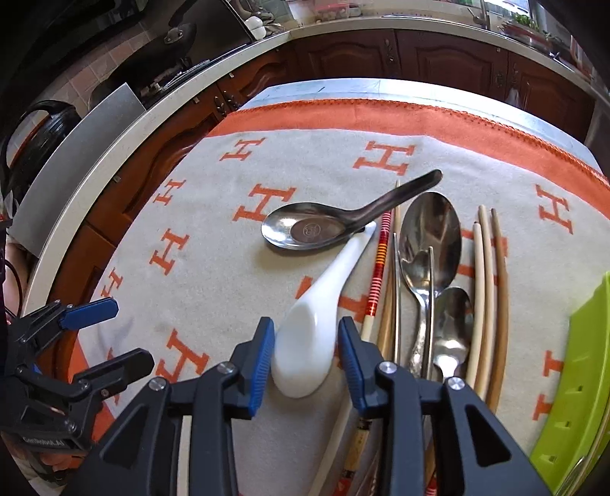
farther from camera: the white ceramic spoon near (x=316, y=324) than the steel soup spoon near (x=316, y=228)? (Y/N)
N.
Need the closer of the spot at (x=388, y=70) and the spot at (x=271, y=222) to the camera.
The spot at (x=271, y=222).
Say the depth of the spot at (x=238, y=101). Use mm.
472 millimetres.
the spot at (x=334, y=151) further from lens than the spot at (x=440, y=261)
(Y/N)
Y.
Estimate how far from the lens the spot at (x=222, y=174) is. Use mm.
240 millimetres.
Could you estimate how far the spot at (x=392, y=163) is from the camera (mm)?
177 millimetres.
